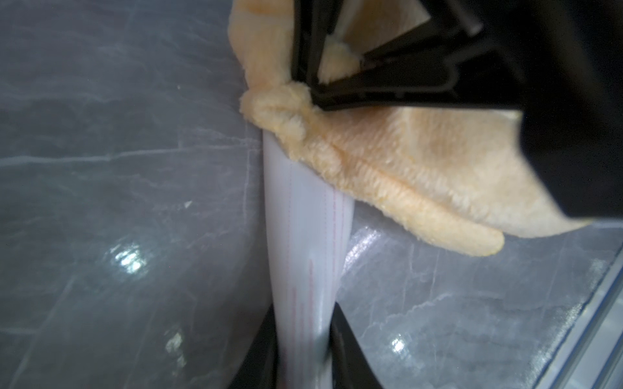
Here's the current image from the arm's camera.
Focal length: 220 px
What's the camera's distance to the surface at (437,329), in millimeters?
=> Roughly 113 millimeters.
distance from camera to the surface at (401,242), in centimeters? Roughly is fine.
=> The depth is 11 centimeters.
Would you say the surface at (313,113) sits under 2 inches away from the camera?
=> no
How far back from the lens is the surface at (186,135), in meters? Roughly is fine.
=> Depth: 0.09 meters.
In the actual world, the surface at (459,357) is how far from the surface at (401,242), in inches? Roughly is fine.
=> Around 3 inches.
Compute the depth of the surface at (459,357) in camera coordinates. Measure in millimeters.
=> About 116 millimeters.
